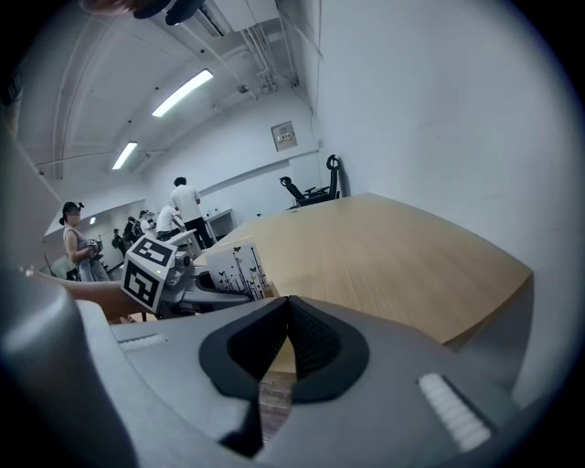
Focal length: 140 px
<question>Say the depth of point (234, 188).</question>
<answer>3.10 meters</answer>
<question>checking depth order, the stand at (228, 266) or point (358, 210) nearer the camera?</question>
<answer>the stand at (228, 266)</answer>
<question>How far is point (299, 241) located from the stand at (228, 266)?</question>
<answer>0.31 meters</answer>
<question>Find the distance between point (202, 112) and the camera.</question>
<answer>2.14 meters</answer>
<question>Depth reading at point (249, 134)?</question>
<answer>2.54 meters</answer>
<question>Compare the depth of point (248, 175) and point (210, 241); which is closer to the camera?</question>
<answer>point (210, 241)</answer>
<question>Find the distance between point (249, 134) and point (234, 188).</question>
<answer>1.26 meters</answer>
